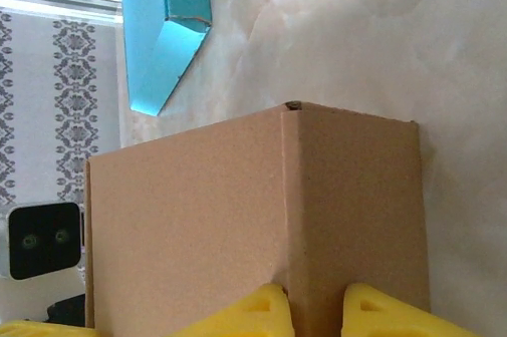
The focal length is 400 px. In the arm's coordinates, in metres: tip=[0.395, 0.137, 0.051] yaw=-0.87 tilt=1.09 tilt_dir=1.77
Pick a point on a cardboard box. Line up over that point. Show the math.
Cardboard box: at (295, 195)
Going straight down, the gripper lands at: (410, 285)
Offset right in the image: about 0.007 m, after correcting for the viewing angle (in raw pixels, the point is left of the landing spot)
Offset up in the image: about 0.028 m
Image right, in the arm's axes = (cos(yaw), sin(yaw)) = (cos(-0.87), sin(-0.87)) = (0.645, -0.764)
Image up, in the arm's axes = (-sin(yaw), cos(yaw)) = (0.764, 0.645)
Move = offset right * image right + offset up * image up = 0.007 * (0.645, -0.764) + 0.028 * (0.764, 0.645) = (0.026, 0.013) m
Goal = tip + move = (0.395, 0.137) + (0.026, 0.013) = (0.421, 0.150) m
Length of the move = sqrt(0.026^2 + 0.013^2) = 0.029 m
Lined up to begin with (within 0.02 m)? 0.029 >= 0.02, so no
